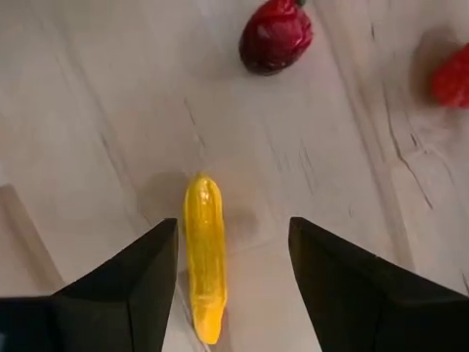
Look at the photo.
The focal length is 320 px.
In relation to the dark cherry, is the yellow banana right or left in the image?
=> left
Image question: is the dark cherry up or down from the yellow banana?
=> up
